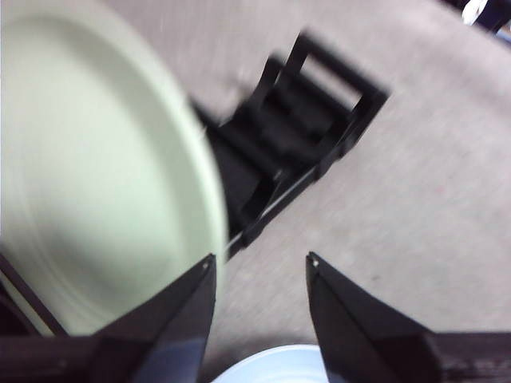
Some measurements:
Can you tell how far the green plate located at (97,176) is from the camera? [inches] Write numbers in words. eight inches
Report the horizontal and vertical correction that brings the gripper in line with the green plate located at (97,176). [inches] Write numbers in words. four inches left / zero inches up
